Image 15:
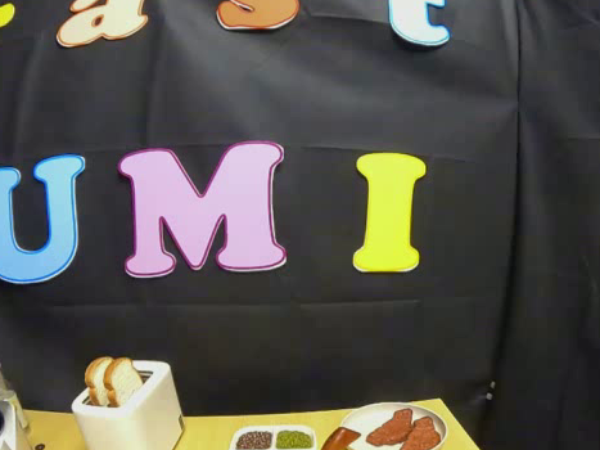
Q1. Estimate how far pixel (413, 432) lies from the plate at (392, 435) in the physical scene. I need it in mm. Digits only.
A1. 38

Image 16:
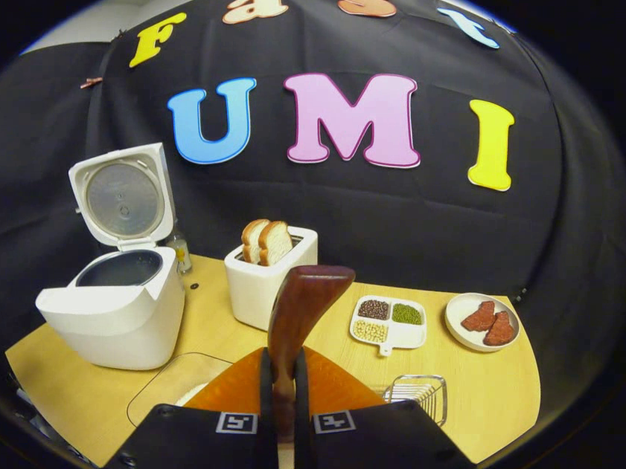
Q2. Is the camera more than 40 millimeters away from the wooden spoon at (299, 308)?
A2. yes

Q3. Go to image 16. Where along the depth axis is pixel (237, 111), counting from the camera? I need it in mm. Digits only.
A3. 620

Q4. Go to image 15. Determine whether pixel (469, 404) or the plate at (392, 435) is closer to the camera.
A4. plate at (392, 435)

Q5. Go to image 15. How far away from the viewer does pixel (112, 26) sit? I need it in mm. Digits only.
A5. 882

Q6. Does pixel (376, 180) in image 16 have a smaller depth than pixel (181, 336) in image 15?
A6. yes

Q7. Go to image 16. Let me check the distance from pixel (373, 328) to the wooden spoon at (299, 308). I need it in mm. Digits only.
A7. 393

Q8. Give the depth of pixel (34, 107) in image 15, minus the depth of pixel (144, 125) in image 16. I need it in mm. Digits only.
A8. 210

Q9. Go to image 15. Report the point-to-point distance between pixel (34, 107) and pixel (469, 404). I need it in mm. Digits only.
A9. 1449

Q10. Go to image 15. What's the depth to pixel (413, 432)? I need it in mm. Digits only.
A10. 626

